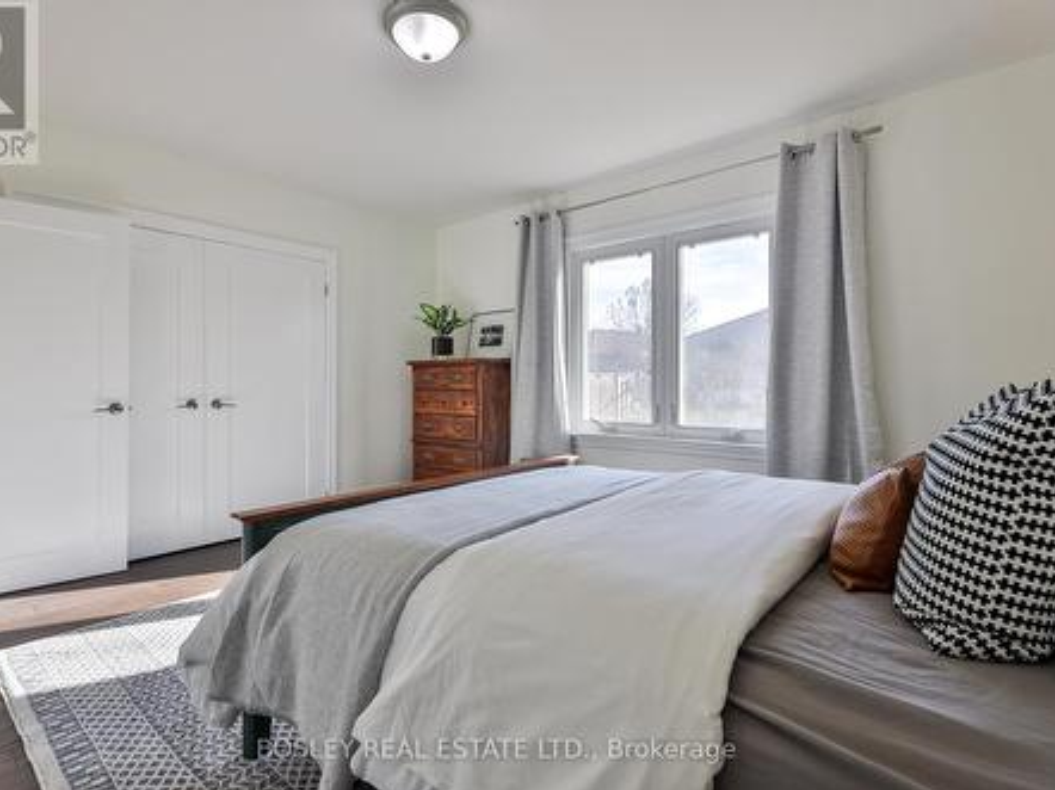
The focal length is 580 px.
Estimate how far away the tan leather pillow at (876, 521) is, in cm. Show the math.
Opposite edges: (910, 455), (872, 591)
True size ≈ 28.8 cm
Size in pixels = √((910 - 872)² + (591 - 455)²) = 141 px
Distance from the camera = focal length · true size / size in pixels = 580 · 28.8 / 141 = 118.5 cm
